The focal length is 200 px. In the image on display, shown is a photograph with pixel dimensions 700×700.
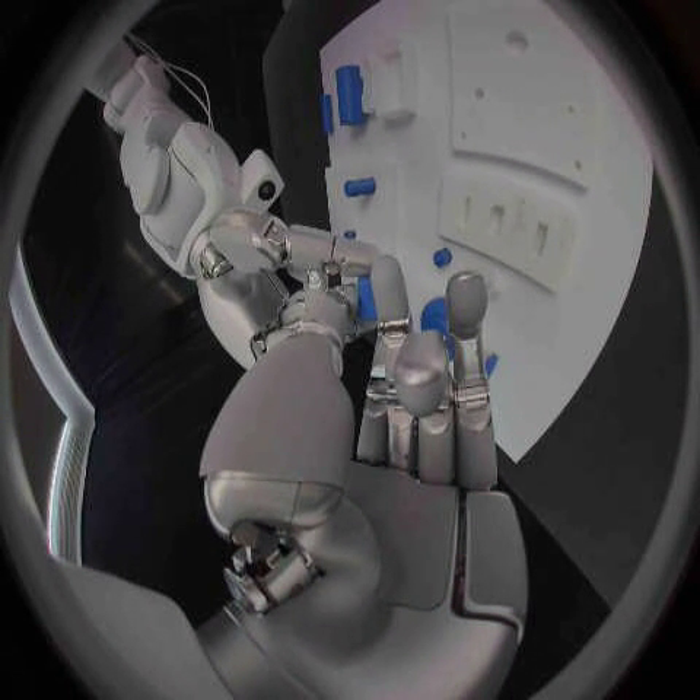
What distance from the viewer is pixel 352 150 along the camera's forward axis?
213 millimetres

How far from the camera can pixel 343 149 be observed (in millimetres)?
223

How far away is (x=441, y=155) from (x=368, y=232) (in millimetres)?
124

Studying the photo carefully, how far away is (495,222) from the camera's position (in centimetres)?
12.0

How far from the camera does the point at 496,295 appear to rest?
14.6 cm

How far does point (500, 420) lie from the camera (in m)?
0.184

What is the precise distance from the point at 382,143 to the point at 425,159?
0.061 m

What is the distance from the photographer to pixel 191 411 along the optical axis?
697 millimetres

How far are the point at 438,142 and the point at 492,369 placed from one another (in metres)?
0.178

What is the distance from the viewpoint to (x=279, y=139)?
0.377m

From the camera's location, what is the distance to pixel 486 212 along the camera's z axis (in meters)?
0.119

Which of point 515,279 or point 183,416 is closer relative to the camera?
point 515,279

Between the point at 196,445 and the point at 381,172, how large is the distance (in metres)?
0.916

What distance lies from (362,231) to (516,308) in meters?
0.200

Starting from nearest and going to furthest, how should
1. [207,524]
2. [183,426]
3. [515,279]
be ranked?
[515,279] < [207,524] < [183,426]

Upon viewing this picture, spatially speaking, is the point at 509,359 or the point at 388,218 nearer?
the point at 509,359

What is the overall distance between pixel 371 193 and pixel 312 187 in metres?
0.216

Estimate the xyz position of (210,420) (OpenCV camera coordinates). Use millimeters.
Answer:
(-601, 236, 677)

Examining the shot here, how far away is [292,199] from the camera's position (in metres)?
0.446

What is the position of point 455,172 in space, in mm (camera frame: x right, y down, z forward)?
(88, -123, 130)

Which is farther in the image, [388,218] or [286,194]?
[286,194]

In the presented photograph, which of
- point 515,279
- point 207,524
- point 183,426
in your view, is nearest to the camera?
point 515,279

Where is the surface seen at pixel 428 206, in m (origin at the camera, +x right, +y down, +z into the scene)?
(0.073, -0.115, 0.168)
